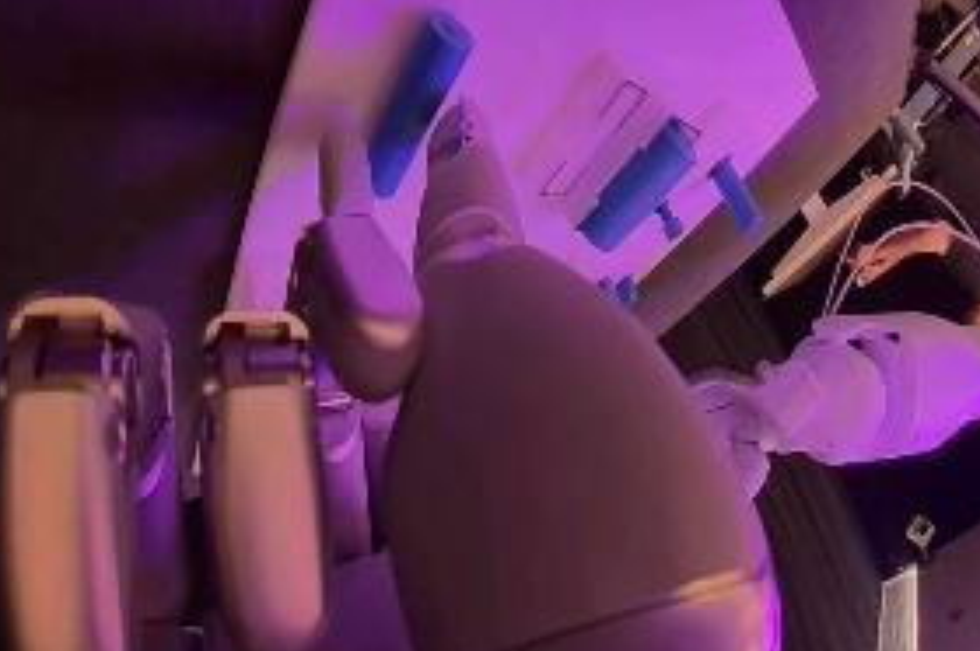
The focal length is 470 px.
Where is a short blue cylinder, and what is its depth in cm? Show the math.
Location: (645, 183)
Opposite edges: (588, 238), (687, 139)
Span in pixels = √((687 - 588)² + (238 - 139)²) = 140 px
Actual span ≈ 6.0 cm
Distance from the camera = focal length · actual span / span in pixels = 470 · 6.0 / 140 = 20.1 cm
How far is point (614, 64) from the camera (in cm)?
17.1
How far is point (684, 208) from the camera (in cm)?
32.5
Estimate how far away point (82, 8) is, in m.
0.080
